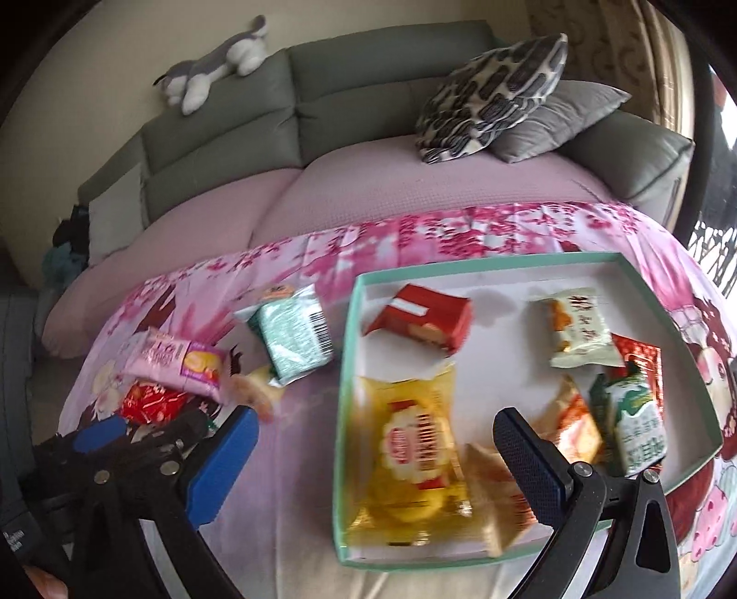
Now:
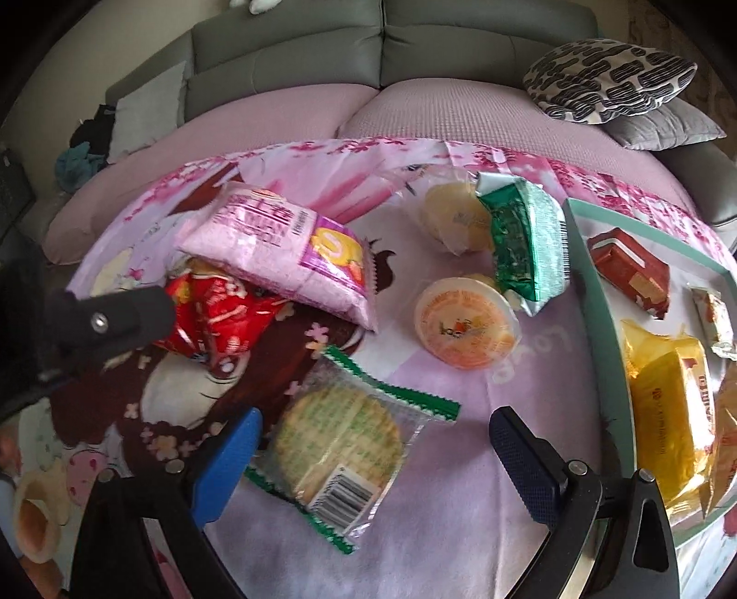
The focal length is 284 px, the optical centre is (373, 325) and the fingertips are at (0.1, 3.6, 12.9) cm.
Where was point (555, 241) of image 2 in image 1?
[299, 334]
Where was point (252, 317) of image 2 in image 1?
[167, 402]
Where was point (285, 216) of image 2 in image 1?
[171, 350]
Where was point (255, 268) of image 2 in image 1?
[161, 379]
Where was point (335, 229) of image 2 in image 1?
[199, 350]
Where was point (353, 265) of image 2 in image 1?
[207, 370]
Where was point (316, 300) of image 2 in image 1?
[193, 391]
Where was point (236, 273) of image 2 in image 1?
[156, 381]
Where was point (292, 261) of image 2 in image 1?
[177, 374]
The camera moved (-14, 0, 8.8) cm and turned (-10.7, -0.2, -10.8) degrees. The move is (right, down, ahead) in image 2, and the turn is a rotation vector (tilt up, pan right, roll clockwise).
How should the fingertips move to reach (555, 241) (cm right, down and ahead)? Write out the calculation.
Same point in image 1: (299, 334)
Lens distortion: too large to triangulate
Depth by eye ≈ 11.4 cm
Right of the camera ≈ 8.9 cm
Down from the camera ≈ -4.1 cm
From the fingertips = (right, down, depth) - fingertips = (8.9, -4.1, 11.4) - (0.1, 3.6, 12.9) = (8.8, -7.7, -1.5) cm
Between the fingers? no
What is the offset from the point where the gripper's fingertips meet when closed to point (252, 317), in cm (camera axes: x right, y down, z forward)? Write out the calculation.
Same point in image 1: (167, 402)
Lens distortion: too large to triangulate
Depth by eye ≈ 12.8 cm
Right of the camera ≈ -5.8 cm
Down from the camera ≈ -0.4 cm
From the fingertips = (right, down, depth) - fingertips = (-5.8, -0.4, 12.8) - (0.1, 3.6, 12.9) = (-5.9, -4.0, -0.1) cm
Between the fingers? no
